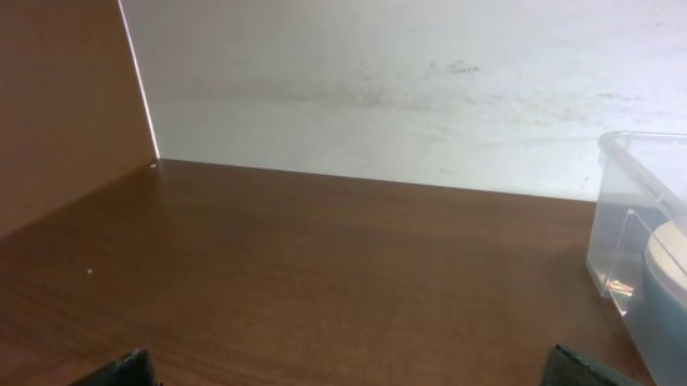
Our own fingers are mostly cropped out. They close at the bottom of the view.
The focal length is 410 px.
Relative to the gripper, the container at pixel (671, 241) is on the right.
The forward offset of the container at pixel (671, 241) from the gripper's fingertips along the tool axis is 16.6 cm.
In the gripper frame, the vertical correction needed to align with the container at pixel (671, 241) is 5.5 cm down.
